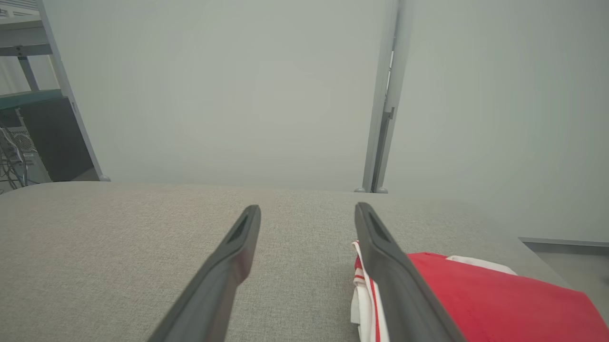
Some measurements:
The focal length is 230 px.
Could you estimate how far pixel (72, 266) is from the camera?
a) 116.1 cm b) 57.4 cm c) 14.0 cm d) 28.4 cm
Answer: d) 28.4 cm
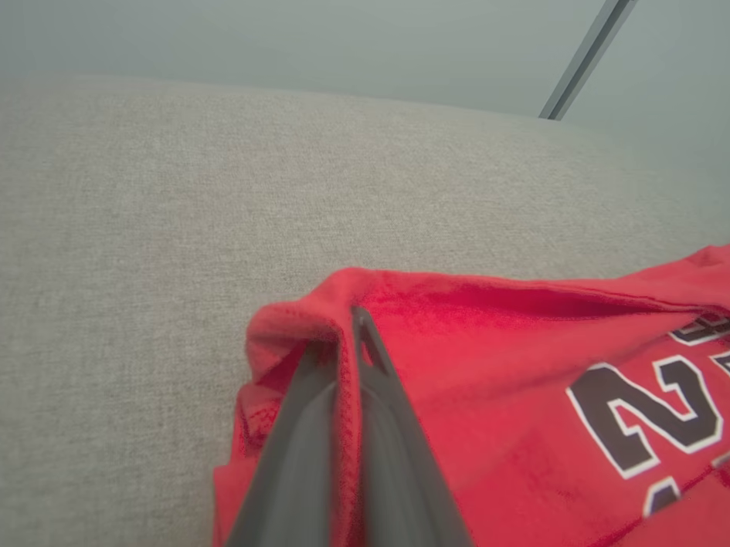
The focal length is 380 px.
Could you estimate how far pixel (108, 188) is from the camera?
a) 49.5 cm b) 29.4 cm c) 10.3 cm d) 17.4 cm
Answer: d) 17.4 cm
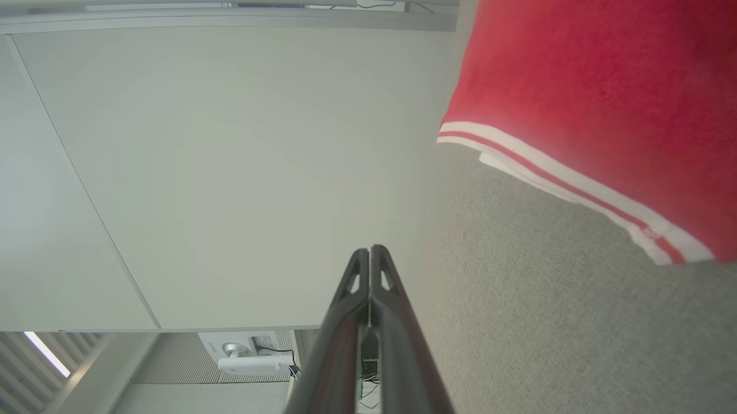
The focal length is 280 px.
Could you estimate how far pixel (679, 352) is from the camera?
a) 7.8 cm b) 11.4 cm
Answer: b) 11.4 cm
